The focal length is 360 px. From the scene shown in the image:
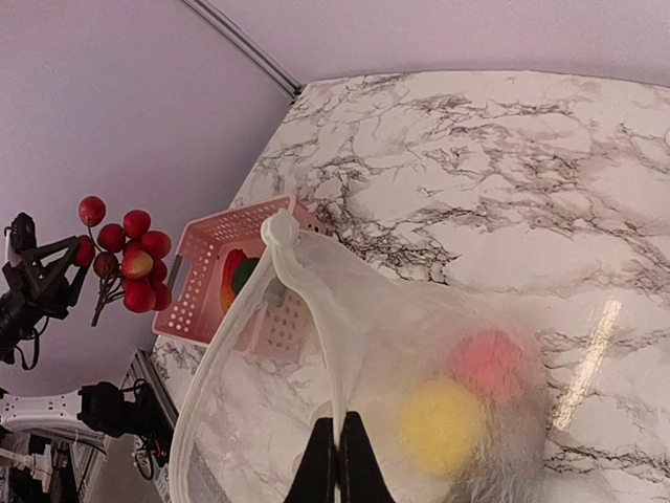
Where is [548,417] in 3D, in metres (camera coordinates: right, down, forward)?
(0.184, 0.140, 0.238)

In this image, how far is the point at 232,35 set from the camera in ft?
2.26

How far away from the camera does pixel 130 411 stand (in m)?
0.55

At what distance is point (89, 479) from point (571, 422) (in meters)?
1.10

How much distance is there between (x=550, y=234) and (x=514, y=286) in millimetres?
63

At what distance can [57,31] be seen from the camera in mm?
469

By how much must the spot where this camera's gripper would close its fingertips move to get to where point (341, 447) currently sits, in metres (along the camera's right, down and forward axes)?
(0.002, -0.005, -0.018)

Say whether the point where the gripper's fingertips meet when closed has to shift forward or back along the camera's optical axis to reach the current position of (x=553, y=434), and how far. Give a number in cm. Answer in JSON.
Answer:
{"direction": "forward", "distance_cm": 13.5}

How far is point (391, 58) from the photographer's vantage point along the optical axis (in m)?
0.56

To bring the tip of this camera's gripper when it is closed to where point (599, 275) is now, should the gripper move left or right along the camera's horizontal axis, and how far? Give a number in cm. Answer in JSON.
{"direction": "right", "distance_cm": 24.1}

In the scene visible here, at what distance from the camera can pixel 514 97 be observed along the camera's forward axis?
39.0 cm

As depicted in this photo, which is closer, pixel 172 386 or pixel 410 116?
pixel 410 116

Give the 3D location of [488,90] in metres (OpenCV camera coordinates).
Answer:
(0.218, -0.213, 0.422)

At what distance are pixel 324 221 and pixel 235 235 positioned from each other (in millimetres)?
183

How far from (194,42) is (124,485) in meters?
0.97

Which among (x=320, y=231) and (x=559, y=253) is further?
(x=320, y=231)

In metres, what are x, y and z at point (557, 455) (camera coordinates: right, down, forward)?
(0.188, 0.167, 0.218)

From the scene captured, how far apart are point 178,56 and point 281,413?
0.70m

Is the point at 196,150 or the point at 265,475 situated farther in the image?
the point at 196,150

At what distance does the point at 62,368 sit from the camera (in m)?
0.63

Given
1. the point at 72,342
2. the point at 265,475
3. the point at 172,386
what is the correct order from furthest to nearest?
the point at 72,342 → the point at 172,386 → the point at 265,475

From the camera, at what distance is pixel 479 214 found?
36.4cm

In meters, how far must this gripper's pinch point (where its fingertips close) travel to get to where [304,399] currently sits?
0.34

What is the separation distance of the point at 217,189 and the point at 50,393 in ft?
2.08

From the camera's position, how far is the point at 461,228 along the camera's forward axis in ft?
1.22

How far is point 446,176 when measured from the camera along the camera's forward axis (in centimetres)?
41.3

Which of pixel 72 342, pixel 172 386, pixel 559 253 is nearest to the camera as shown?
pixel 559 253
